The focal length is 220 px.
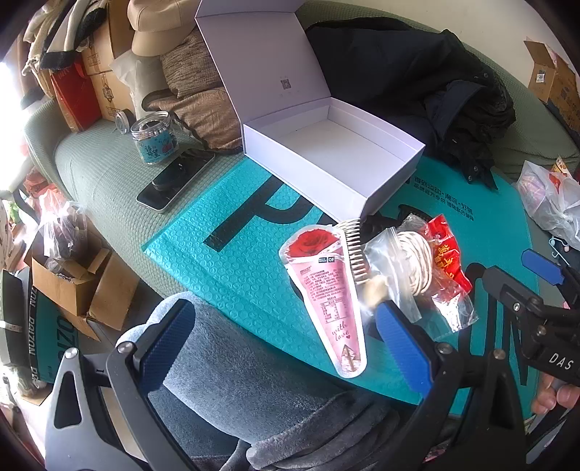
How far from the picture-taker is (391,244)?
7.82 inches

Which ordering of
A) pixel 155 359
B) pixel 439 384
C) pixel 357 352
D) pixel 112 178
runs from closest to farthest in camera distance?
1. pixel 439 384
2. pixel 155 359
3. pixel 357 352
4. pixel 112 178

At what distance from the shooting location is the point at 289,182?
309 millimetres

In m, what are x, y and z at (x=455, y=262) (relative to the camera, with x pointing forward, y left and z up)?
(0.166, -0.160, -0.027)

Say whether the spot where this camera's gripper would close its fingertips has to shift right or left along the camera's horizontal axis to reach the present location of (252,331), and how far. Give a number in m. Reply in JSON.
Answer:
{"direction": "left", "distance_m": 0.030}

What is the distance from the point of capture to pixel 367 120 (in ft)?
1.238

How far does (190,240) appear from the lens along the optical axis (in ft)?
0.796

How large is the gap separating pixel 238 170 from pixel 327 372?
0.968 ft

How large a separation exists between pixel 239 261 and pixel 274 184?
131mm

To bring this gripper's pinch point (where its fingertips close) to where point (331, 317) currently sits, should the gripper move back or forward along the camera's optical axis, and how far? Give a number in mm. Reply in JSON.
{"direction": "forward", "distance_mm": 57}

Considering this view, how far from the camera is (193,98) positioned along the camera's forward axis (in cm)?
34.9

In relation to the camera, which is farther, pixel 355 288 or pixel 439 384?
pixel 355 288

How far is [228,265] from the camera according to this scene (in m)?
0.228

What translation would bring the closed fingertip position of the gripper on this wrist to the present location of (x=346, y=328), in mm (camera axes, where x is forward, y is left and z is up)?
(48, -53, -49)

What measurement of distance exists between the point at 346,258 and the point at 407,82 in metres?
0.387

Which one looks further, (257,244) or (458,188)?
(458,188)

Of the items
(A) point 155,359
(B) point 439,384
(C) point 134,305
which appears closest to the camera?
(B) point 439,384

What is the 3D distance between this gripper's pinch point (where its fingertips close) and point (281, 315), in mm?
80

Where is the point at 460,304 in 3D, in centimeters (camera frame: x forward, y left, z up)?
(13.5, -14.3, -5.8)

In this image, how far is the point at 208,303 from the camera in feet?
0.638

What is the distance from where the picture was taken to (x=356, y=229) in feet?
0.788

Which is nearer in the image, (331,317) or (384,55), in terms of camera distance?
(331,317)

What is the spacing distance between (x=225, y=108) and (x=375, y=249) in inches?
13.77

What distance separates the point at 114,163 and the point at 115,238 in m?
0.176

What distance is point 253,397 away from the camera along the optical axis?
5.69 inches

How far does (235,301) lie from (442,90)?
0.532 m

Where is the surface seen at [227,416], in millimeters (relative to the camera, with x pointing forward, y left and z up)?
(134, 49, -153)
